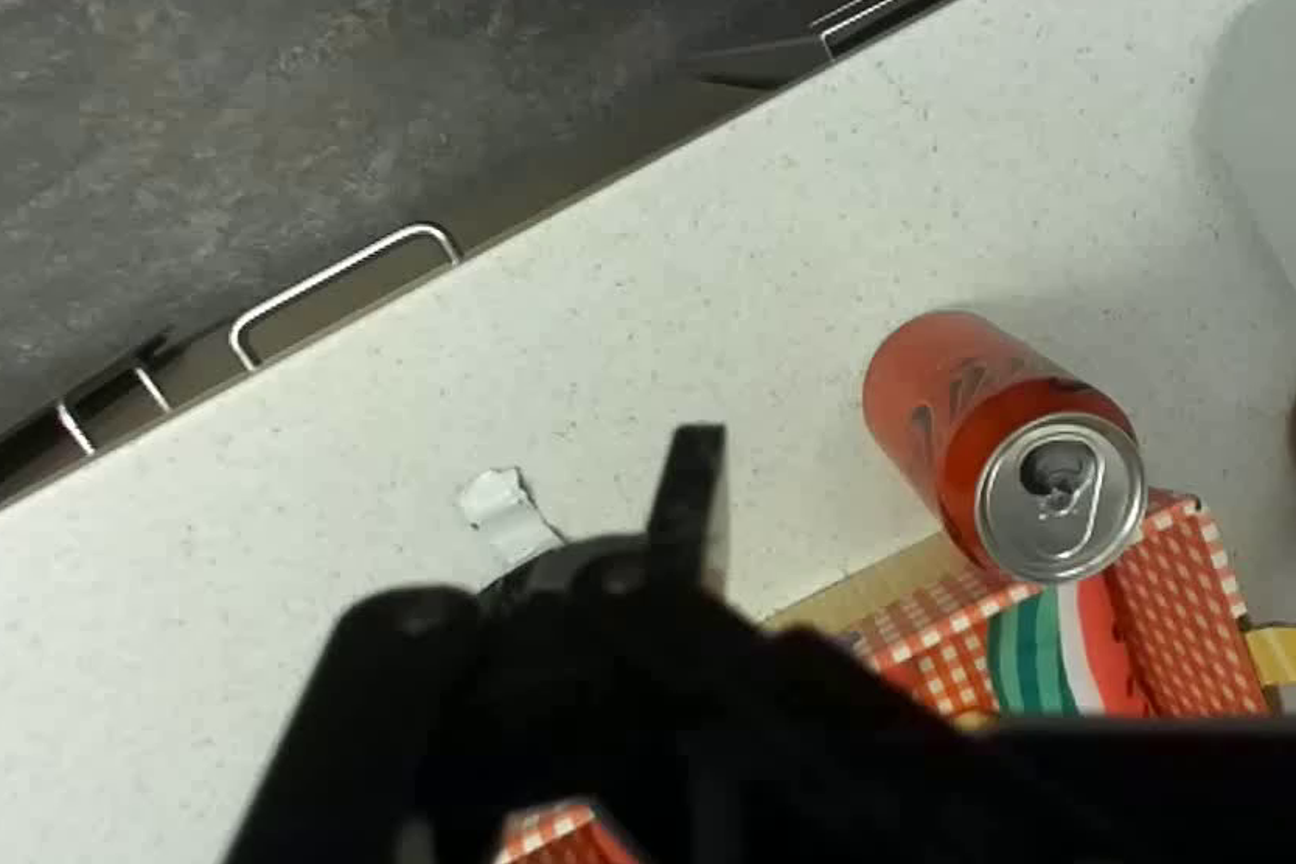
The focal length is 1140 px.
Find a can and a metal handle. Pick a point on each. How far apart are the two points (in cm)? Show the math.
Can: pixel (1010, 446), depth ≈ 33.4 cm
Metal handle: pixel (409, 232), depth ≈ 51.6 cm
Offset across the image ≈ 25.2 cm
Depth offset = 51.6 - 33.4 = 18.2 cm
Straight-line distance = √(offset across the image² + depth offset²) = √(25.2² + 18.2²) = 31.1 cm
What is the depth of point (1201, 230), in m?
0.46
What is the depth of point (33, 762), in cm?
42.2
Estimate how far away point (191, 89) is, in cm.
117.8
